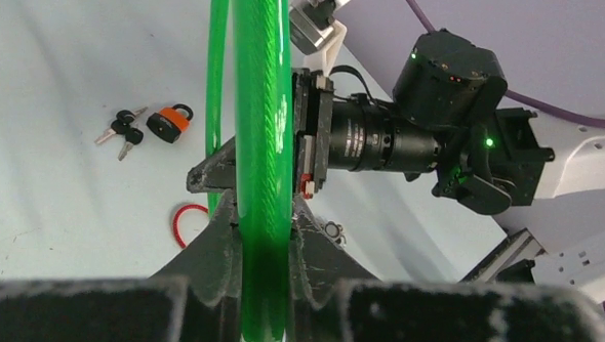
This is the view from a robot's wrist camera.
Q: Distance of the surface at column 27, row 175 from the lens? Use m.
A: 0.468 metres
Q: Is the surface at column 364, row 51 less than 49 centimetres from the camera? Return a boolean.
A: false
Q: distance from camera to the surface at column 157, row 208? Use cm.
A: 52.6 centimetres
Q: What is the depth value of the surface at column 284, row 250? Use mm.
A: 97 millimetres
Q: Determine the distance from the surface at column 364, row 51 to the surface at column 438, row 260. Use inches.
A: 20.3 inches
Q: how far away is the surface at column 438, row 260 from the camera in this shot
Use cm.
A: 72.1 centimetres
